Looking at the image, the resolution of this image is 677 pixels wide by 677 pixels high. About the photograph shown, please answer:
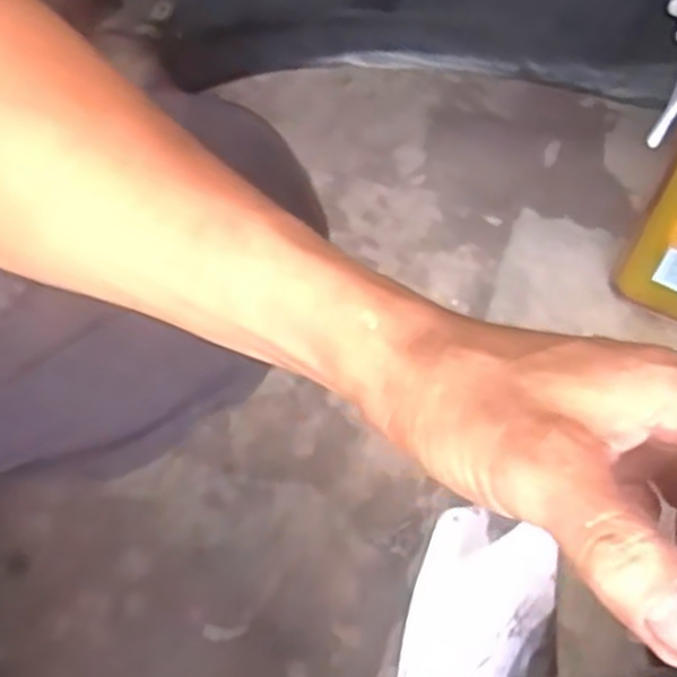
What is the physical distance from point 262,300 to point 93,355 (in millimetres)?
107

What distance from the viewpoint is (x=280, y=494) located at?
61.2cm

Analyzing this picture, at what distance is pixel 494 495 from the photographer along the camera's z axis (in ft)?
0.844

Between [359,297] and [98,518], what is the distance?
0.384 metres

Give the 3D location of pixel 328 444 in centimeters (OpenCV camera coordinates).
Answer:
(-0.4, 7.0, 61.2)

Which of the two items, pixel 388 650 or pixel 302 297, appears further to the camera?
pixel 388 650

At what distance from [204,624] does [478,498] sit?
364 millimetres

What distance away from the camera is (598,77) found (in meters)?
0.587

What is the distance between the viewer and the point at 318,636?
0.568 m

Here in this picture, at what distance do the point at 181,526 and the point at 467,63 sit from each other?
36.1cm

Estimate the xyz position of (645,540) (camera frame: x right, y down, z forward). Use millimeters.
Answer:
(80, 53, 229)

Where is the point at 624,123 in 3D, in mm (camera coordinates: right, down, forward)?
(216, -161, 646)

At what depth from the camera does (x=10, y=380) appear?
0.378 metres

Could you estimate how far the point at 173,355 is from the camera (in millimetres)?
386

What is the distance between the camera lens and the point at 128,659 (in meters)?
0.593

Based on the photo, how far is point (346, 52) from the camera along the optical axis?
0.625 m

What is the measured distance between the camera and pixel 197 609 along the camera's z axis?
59.0cm

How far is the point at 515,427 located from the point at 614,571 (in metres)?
0.047

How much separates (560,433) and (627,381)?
1.25 inches
